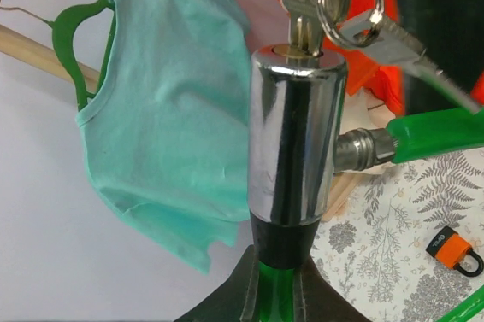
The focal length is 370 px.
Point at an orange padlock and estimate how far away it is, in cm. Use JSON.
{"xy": [454, 249], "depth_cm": 48.3}
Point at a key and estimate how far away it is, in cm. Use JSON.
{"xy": [306, 16], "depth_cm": 7.4}
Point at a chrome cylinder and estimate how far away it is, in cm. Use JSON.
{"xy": [296, 142], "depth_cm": 8.0}
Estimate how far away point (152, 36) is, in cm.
54.5
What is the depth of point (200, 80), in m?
0.593
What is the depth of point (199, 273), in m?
0.754
